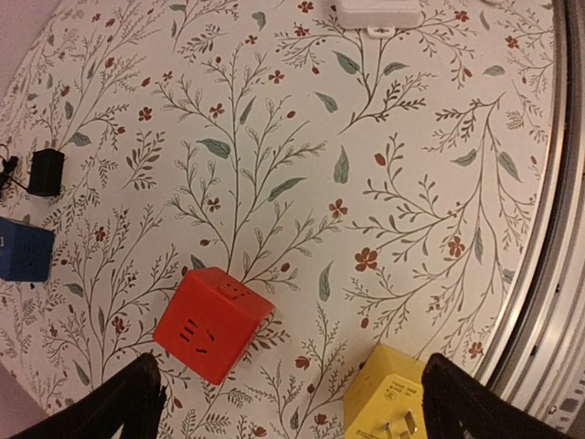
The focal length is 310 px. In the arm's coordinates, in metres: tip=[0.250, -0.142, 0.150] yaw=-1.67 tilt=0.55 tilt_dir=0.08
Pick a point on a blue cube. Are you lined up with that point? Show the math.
Blue cube: at (25, 242)
Going straight down, the gripper lands at: (311, 302)
Offset right in the picture ~ -0.282 m
Offset up in the picture ~ 0.040 m
Picture right, in the arm's axes = (cos(yaw), sin(yaw)) = (cos(-1.67), sin(-1.67)) = (-0.099, -0.995)
Picture up, in the arm's axes = (-sin(yaw), cos(yaw)) = (0.995, -0.099)
Move = offset right * picture right + offset up * picture up = -0.282 * (-0.099, -0.995) + 0.040 * (0.995, -0.099) = (0.068, 0.277) m
Target = tip + move = (0.250, -0.142) + (0.068, 0.277) = (0.318, 0.135) m
Length of the move = sqrt(0.068**2 + 0.277**2) = 0.285 m
Lined up (within 0.02 m)? 0.285 >= 0.02, so no
